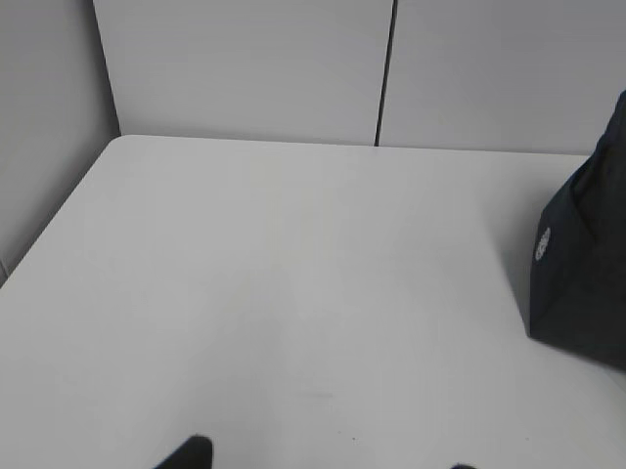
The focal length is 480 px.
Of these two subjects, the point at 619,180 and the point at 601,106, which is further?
the point at 601,106

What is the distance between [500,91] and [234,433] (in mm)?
498

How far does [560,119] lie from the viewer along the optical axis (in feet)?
2.035

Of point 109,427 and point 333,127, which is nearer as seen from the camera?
point 109,427

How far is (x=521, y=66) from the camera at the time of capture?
580mm

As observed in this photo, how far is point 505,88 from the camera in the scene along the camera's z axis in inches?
23.53

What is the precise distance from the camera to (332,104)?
0.615 m

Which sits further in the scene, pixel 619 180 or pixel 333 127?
pixel 333 127

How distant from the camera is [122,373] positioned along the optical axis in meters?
0.357

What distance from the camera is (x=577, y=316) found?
37.0 cm

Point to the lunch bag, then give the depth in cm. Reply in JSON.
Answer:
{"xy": [581, 264], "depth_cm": 35.0}

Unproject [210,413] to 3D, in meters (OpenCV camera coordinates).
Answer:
(-0.071, 0.135, 0.336)

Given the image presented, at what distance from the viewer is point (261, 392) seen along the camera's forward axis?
0.349 metres

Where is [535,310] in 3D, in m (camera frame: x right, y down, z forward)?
(0.184, 0.076, 0.401)

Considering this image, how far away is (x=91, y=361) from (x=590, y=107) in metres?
0.621

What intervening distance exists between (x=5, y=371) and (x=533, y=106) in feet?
2.029

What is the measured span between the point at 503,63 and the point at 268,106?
0.290 m

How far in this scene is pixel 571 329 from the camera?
1.245ft
